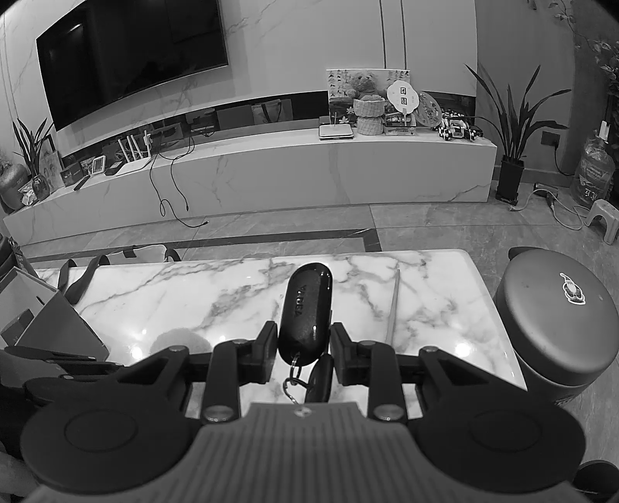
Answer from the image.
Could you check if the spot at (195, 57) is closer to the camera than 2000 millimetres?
yes
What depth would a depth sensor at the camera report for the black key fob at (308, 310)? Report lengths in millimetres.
139 millimetres
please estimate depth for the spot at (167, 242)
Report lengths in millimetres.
1240 millimetres
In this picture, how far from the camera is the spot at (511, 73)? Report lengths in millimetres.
964 millimetres
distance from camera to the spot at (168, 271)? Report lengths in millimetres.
420 millimetres
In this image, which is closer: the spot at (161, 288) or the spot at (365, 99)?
the spot at (161, 288)
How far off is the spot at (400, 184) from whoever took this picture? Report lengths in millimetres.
1215 millimetres
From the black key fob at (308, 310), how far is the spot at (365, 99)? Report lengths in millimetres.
1197 millimetres
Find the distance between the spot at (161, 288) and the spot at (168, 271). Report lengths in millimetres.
38 millimetres
